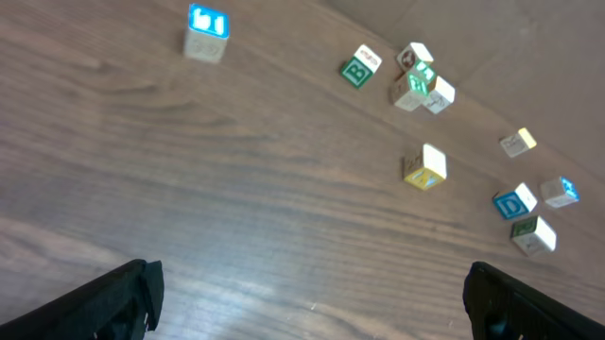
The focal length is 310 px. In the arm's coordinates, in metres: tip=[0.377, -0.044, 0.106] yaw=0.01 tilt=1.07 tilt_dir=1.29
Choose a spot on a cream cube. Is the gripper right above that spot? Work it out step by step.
Cream cube: at (534, 235)
Spot straight below the gripper: (211, 315)
Gap right in the picture ≈ 0.340 m
Gap up in the picture ≈ 0.097 m
Picture right, in the arm's axes = (cos(yaw), sin(yaw)) = (cos(0.01), sin(0.01)) = (1.000, 0.010)
Picture up, in the arm's axes = (-sin(yaw), cos(yaw)) = (-0.010, 1.000)
Move = gap right × picture right + gap up × picture up = 0.340 × (1.000, 0.010) + 0.097 × (-0.010, 1.000) = (0.339, 0.100) m
Goal = tip + move = (0.377, -0.044) + (0.339, 0.100) = (0.716, 0.056) m
Length of the move = √(0.339² + 0.100²) = 0.353 m
Lined up (within 0.02 m)? 0.353 ≥ 0.02, so no
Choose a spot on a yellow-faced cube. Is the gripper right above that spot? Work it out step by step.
Yellow-faced cube: at (425, 165)
Spot straight below the gripper: (211, 315)
Gap right in the picture ≈ 0.179 m
Gap up in the picture ≈ 0.141 m
Picture right, in the arm's axes = (cos(yaw), sin(yaw)) = (cos(0.01), sin(0.01)) = (1.000, 0.010)
Picture up, in the arm's axes = (-sin(yaw), cos(yaw)) = (-0.010, 1.000)
Move = gap right × picture right + gap up × picture up = 0.179 × (1.000, 0.010) + 0.141 × (-0.010, 1.000) = (0.178, 0.143) m
Goal = tip + move = (0.377, -0.044) + (0.178, 0.143) = (0.555, 0.099) m
Length of the move = √(0.178² + 0.143²) = 0.228 m
Lined up (within 0.02 m)? 0.228 ≥ 0.02, so no
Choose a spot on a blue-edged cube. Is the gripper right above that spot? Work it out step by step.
Blue-edged cube: at (515, 202)
Spot straight below the gripper: (211, 315)
Gap right in the picture ≈ 0.332 m
Gap up in the picture ≈ 0.138 m
Picture right, in the arm's axes = (cos(yaw), sin(yaw)) = (cos(0.01), sin(0.01)) = (1.000, 0.010)
Picture up, in the arm's axes = (-sin(yaw), cos(yaw)) = (-0.010, 1.000)
Move = gap right × picture right + gap up × picture up = 0.332 × (1.000, 0.010) + 0.138 × (-0.010, 1.000) = (0.331, 0.141) m
Goal = tip + move = (0.377, -0.044) + (0.331, 0.141) = (0.708, 0.097) m
Length of the move = √(0.331² + 0.141²) = 0.360 m
Lined up (within 0.02 m)? 0.360 ≥ 0.02, so no
